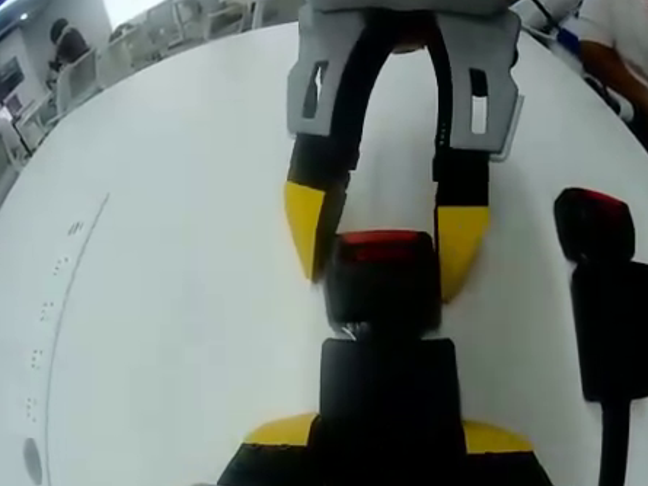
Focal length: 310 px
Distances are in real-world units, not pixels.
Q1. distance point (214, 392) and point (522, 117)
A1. I get 31.6 centimeters.

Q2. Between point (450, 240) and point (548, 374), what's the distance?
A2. Roughly 8.4 centimeters.

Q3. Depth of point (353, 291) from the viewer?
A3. I'd estimate 12.7 centimeters.

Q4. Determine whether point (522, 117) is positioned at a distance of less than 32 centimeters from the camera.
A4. yes

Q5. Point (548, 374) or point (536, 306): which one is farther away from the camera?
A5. I'd go with point (536, 306).

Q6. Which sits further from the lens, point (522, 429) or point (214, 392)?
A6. Looks like point (214, 392).

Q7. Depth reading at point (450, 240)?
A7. The depth is 12.4 centimeters.

